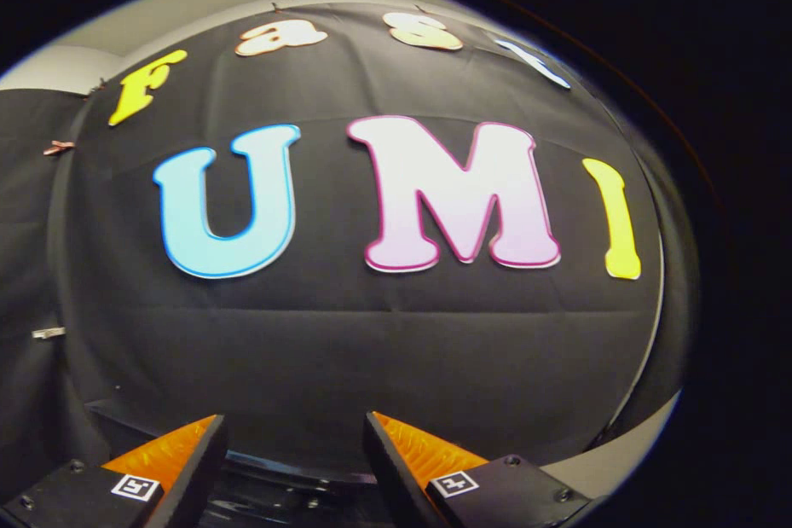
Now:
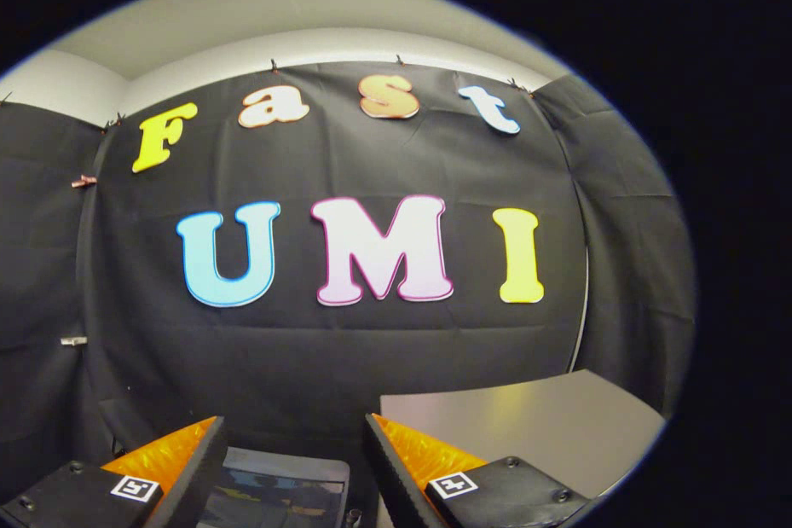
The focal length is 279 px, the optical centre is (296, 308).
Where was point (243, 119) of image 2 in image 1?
[242, 50]
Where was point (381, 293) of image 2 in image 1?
[467, 254]
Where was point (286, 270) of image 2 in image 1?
[312, 219]
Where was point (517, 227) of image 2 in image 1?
[608, 183]
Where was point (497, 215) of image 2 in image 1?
[587, 164]
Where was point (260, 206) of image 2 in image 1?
[268, 131]
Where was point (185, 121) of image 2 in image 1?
[172, 65]
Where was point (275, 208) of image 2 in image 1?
[292, 131]
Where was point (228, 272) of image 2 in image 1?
[224, 226]
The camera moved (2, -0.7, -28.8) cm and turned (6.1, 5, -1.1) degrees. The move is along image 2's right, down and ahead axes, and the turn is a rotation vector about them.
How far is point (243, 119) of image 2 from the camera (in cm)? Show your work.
Match in image 1: (242, 50)
Lens distortion: too large to triangulate
Depth by eye ≈ 74.6 cm
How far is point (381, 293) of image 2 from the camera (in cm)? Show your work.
Match in image 1: (467, 254)
Lens distortion: too large to triangulate
Depth by eye ≈ 70.1 cm
